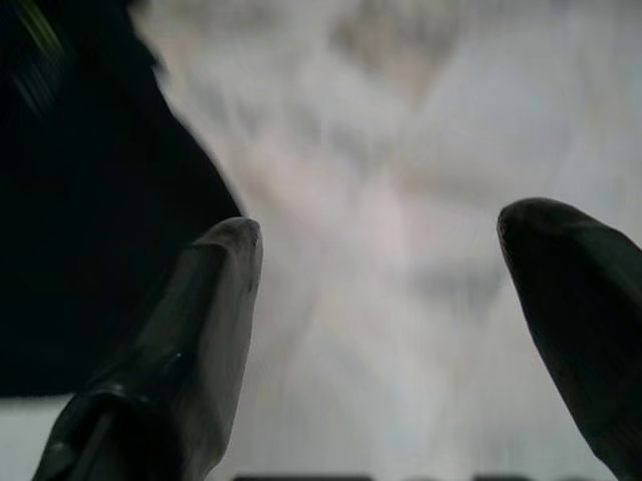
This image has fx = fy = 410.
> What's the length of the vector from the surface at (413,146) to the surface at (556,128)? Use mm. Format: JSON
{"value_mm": 320}
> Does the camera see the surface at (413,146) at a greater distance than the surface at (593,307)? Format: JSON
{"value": true}
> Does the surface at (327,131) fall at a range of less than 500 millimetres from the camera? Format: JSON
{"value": false}
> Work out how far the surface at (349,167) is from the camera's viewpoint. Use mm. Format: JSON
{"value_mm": 864}
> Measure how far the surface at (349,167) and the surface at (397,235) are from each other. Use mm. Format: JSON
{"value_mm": 181}
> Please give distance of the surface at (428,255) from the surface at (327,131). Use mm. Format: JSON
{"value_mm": 350}
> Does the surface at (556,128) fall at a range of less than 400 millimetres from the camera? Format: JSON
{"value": false}
